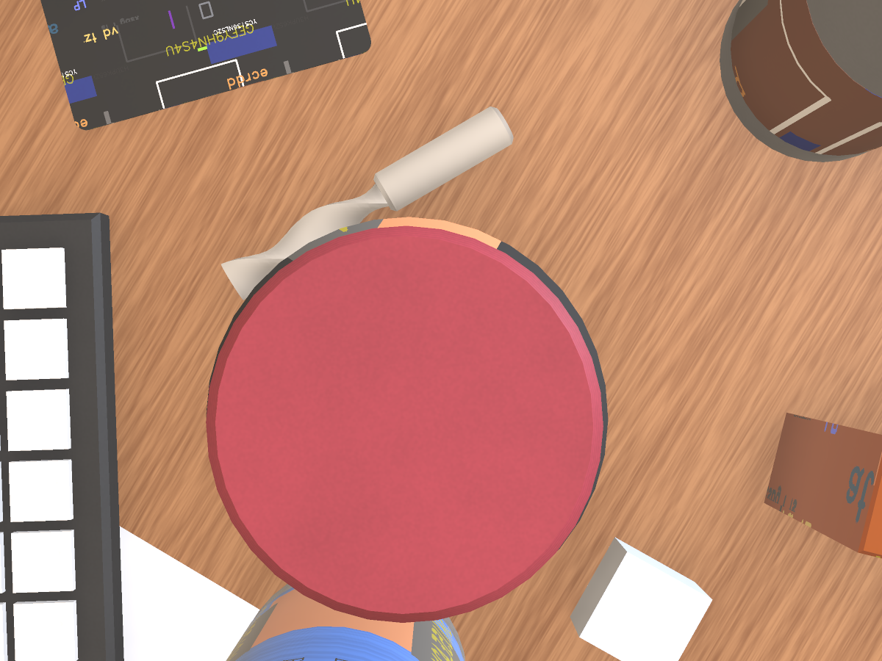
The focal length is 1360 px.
Weighing the jar at pixel (406,419) against the block at pixel (639,607) for camera distance, the nearer is the jar.
Along the camera's viewing axis, the spot at pixel (203,429) is 38.2cm out.
The z-distance from the camera to the spot at pixel (272,400) is 24.1cm.
The camera is separated from the spot at pixel (123,590) by 38.2cm.
